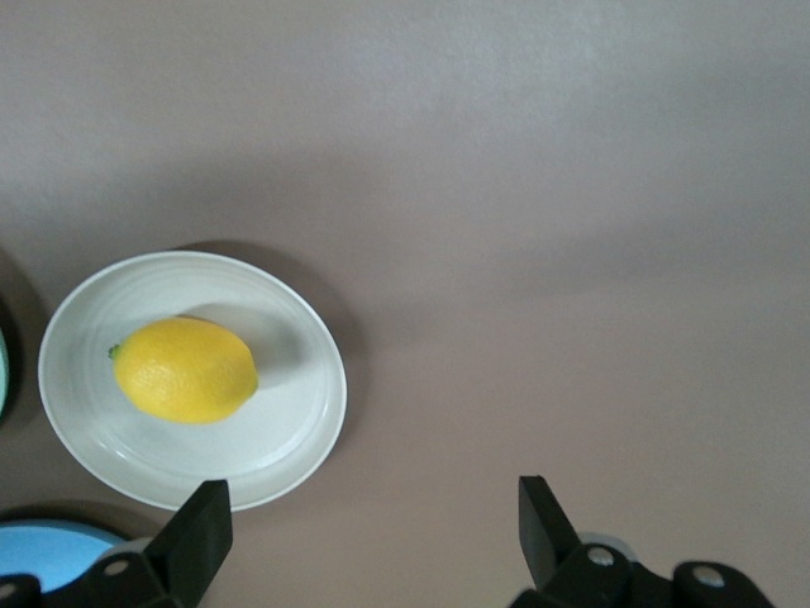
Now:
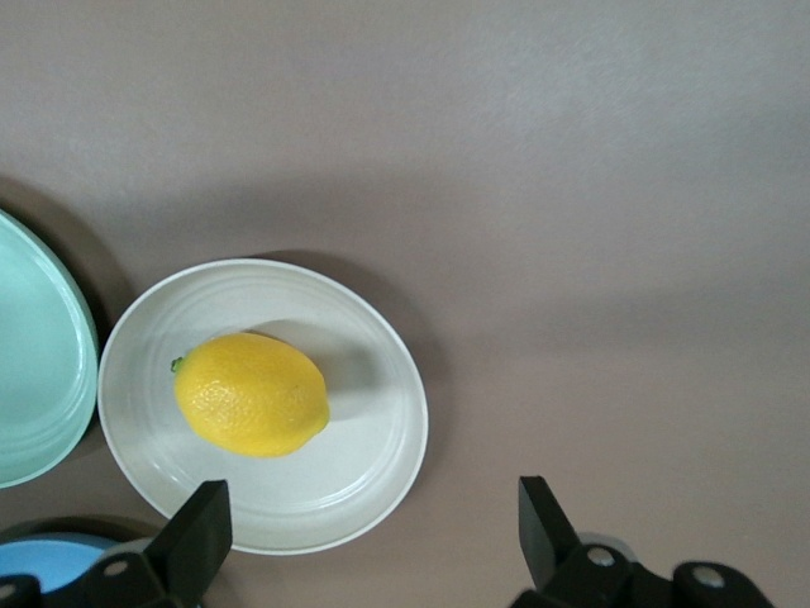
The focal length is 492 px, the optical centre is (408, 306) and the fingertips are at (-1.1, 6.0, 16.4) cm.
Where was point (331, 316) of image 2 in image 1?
[254, 297]
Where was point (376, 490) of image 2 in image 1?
[305, 449]
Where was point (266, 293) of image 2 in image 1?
[191, 280]
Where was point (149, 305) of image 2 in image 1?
[82, 301]
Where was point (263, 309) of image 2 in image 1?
[191, 295]
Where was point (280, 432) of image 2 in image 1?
[214, 399]
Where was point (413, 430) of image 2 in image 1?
[334, 393]
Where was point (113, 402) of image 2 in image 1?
[55, 392]
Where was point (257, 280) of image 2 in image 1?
[182, 270]
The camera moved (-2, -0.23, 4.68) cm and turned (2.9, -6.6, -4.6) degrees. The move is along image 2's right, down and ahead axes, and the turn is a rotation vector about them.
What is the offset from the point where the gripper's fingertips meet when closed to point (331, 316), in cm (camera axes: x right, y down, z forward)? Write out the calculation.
Same point in image 1: (254, 297)
Lens distortion: small, but there's too little parallax to triangulate reliably
Depth by eye ≈ 28.3 cm
Right of the camera = (x - centre x) * depth / focal length = (331 - 408) * 28.3 / 492 = -4.4 cm
Down from the camera = (y - centre y) * depth / focal length = (316 - 306) * 28.3 / 492 = 0.6 cm
Offset = (right, down, depth) - fingertips = (-4.4, 0.6, 28.3) - (-1.1, 6.0, 16.4) = (-3.3, -5.4, 11.9) cm
Is that point where the fingertips would close? no
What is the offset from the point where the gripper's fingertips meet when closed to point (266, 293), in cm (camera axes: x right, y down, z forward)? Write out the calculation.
Same point in image 1: (191, 280)
Lens distortion: small
With the camera's turn undone = (191, 280) rotated by (-2.9, 6.6, 4.6) degrees = (258, 291)
Disparity in x = 258 - 266 = -8 px, too small to triangulate
Depth by eye ≈ 28.0 cm
Right of the camera = (x - centre x) * depth / focal length = (266 - 408) * 28.0 / 492 = -8.1 cm
Down from the camera = (y - centre y) * depth / focal length = (293 - 306) * 28.0 / 492 = -0.7 cm
Offset = (right, down, depth) - fingertips = (-8.1, -0.7, 28.0) - (-1.1, 6.0, 16.4) = (-7.0, -6.7, 11.6) cm
Is that point where the fingertips would close? no
